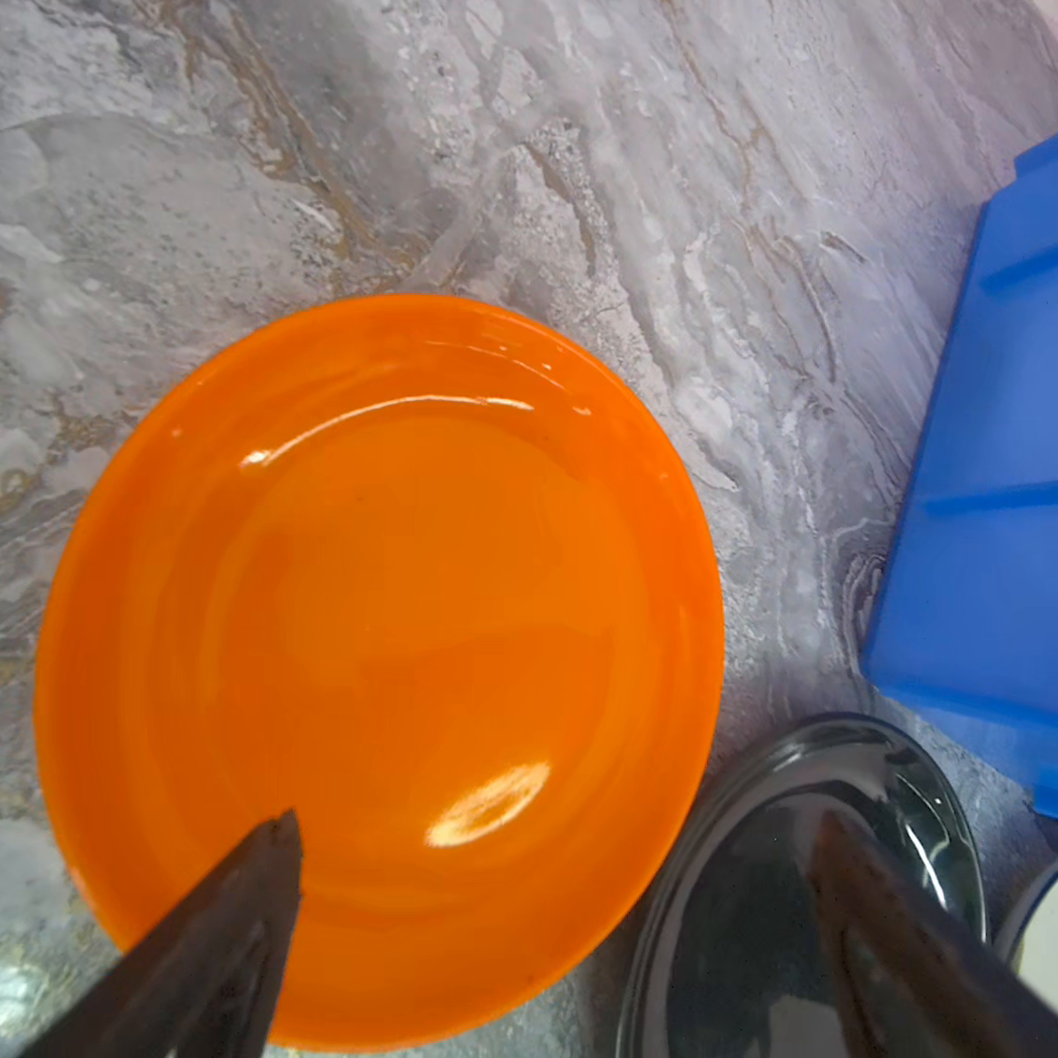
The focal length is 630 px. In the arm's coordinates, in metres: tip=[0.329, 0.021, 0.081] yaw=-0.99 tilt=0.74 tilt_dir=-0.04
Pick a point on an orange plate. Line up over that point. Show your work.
Orange plate: at (378, 615)
Where the gripper would land: (438, 747)
Offset right in the picture ≈ -0.015 m
Offset up in the picture ≈ 0.029 m
Picture right, in the arm's axes = (cos(yaw), sin(yaw)) = (cos(-0.99), sin(-0.99)) = (0.549, -0.836)
Picture up, in the arm's axes = (-sin(yaw), cos(yaw)) = (0.836, 0.549)
Move = offset right * picture right + offset up * picture up = -0.015 * (0.549, -0.836) + 0.029 * (0.836, 0.549) = (0.016, 0.028) m
New position = tip + move = (0.329, 0.021) + (0.016, 0.028) = (0.345, 0.049) m
Distance to move = sqrt(0.016^2 + 0.028^2) = 0.032 m
Lined up before the move (within 0.02 m)? 0.032 >= 0.02, so no
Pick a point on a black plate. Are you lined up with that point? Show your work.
Black plate: at (734, 910)
Where the gripper would land: (438, 747)
Offset right in the picture ≈ 0.085 m
Offset up in the picture ≈ -0.051 m
Picture right, in the arm's axes = (cos(yaw), sin(yaw)) = (cos(-0.99), sin(-0.99)) = (0.549, -0.836)
Picture up, in the arm's axes = (-sin(yaw), cos(yaw)) = (0.836, 0.549)
Move = offset right * picture right + offset up * picture up = 0.085 * (0.549, -0.836) + (-0.051) * (0.836, 0.549) = (0.004, -0.099) m
New position = tip + move = (0.329, 0.021) + (0.004, -0.099) = (0.333, -0.078) m
Distance to move = sqrt(0.004^2 + (-0.099)^2) = 0.099 m
Lined up (within 0.02 m)? 0.099 >= 0.02, so no
